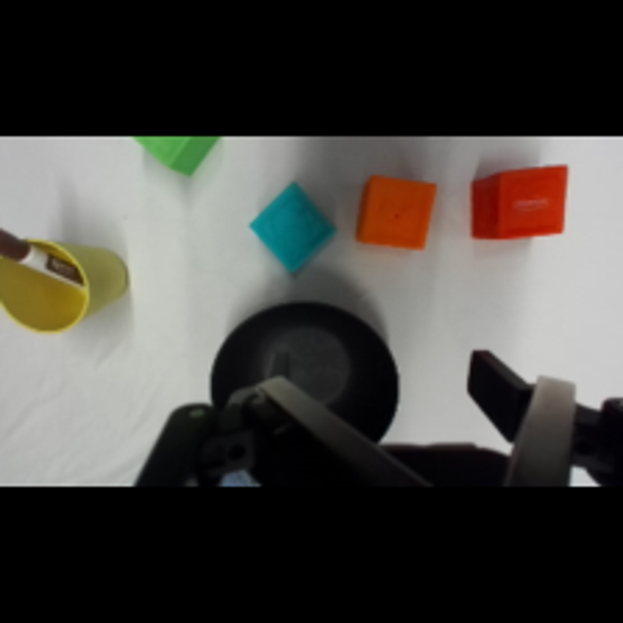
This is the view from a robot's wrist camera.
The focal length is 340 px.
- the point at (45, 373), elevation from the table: 0 millimeters
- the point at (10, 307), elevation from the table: 78 millimeters
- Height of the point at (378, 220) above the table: 48 millimeters
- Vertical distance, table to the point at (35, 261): 82 millimeters
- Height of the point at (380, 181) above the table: 49 millimeters
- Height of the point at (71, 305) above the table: 29 millimeters
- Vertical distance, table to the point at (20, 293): 63 millimeters
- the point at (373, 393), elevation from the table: 30 millimeters
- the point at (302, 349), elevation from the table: 0 millimeters
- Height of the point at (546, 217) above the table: 50 millimeters
